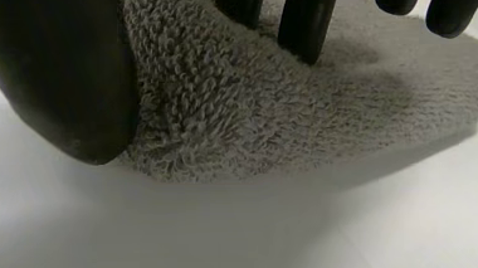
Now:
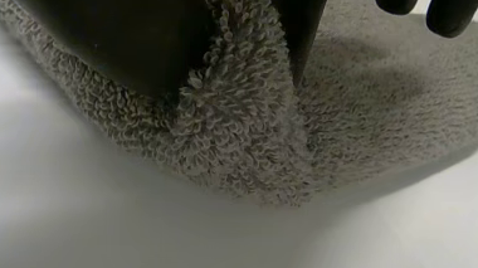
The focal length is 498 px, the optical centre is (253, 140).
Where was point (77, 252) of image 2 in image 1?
out of view
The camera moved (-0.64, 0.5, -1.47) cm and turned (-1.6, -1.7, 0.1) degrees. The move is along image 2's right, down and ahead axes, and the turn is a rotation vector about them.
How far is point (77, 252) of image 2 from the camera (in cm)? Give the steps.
In image 1: out of view, so can't triangulate
Depth ~ 20.0 cm
